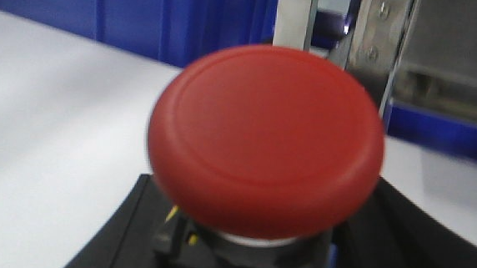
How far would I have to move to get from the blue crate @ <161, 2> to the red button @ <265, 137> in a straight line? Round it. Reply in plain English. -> The vector from the blue crate @ <161, 2> to the red button @ <265, 137> has a length of 49 cm.
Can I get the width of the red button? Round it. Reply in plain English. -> The red button is approximately 4 cm in width.
